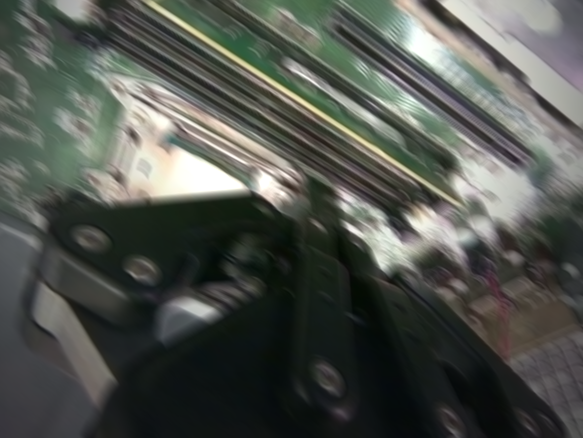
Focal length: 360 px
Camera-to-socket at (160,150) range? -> The range from the camera to the socket at (160,150) is 15.8 cm.
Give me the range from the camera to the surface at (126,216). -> The camera sees the surface at (126,216) at a depth of 8.1 cm.
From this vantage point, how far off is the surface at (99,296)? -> Looking through the camera, the surface at (99,296) is about 6.6 cm away.
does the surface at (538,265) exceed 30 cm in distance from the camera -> no
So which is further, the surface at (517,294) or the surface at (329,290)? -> Comparing how far the surface at (517,294) and the surface at (329,290) are from the camera, the farther is the surface at (517,294).
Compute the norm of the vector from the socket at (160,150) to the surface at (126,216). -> The real-world distance between the socket at (160,150) and the surface at (126,216) is approximately 8.5 cm.
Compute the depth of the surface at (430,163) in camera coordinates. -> From where the picture was taken, the surface at (430,163) is about 13.7 cm away.
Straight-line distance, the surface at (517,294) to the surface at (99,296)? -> Taking depth into account, the surface at (517,294) and the surface at (99,296) are 18.1 cm apart.
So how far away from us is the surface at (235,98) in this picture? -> Along the camera's viewing axis, the surface at (235,98) is 14.5 cm out.
